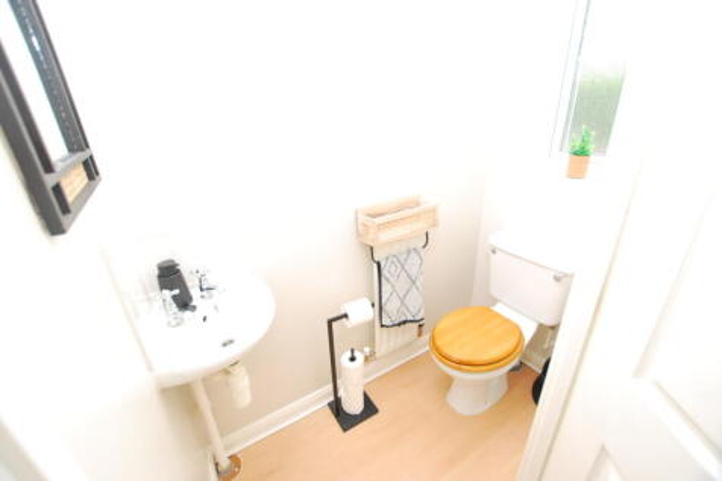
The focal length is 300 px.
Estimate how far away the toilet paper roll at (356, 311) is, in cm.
134.1
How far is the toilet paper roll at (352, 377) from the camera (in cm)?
148.3
